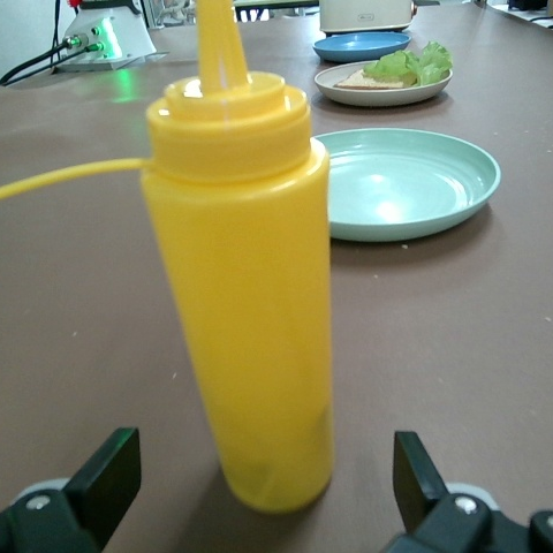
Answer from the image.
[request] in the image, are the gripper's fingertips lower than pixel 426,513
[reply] no
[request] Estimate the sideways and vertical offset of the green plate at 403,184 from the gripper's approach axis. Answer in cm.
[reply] right: 10.4 cm and up: 11.4 cm
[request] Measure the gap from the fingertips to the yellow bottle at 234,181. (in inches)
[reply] roughly 4.1 in
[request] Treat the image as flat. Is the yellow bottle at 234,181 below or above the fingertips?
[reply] above
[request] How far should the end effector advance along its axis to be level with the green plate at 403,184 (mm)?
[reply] roughly 239 mm
